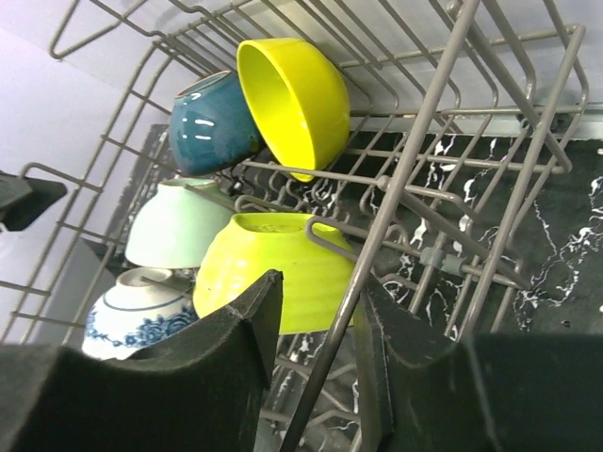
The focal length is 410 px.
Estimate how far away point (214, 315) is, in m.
0.099
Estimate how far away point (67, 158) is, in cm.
76.3
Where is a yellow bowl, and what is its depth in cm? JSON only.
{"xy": [292, 82], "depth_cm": 25.8}
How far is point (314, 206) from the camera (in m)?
0.389
